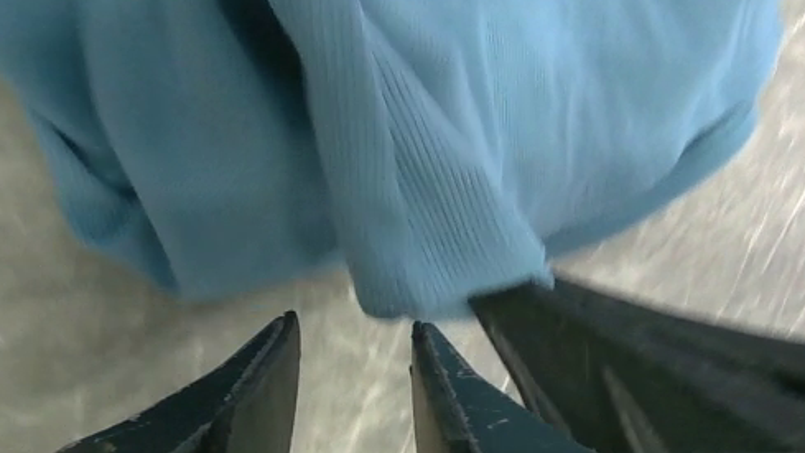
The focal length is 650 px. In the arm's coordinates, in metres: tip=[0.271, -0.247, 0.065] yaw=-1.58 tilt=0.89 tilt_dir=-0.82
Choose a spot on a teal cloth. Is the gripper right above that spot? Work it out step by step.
Teal cloth: at (432, 71)
Spot straight below the gripper: (279, 294)
Offset right in the picture ≈ 0.028 m
Offset up in the picture ≈ 0.057 m
Picture right, in the arm's axes = (cos(yaw), sin(yaw)) = (cos(-1.58), sin(-1.58)) = (-0.009, -1.000)
Picture up, in the arm's axes = (-sin(yaw), cos(yaw)) = (1.000, -0.009)
Move = offset right × picture right + offset up × picture up = 0.028 × (-0.009, -1.000) + 0.057 × (1.000, -0.009) = (0.057, -0.029) m
Target = tip + move = (0.271, -0.247) + (0.057, -0.029) = (0.328, -0.276) m
Length of the move = √(0.057² + (-0.029)²) = 0.064 m
Lined up (within 0.02 m)? 0.064 ≥ 0.02, so no
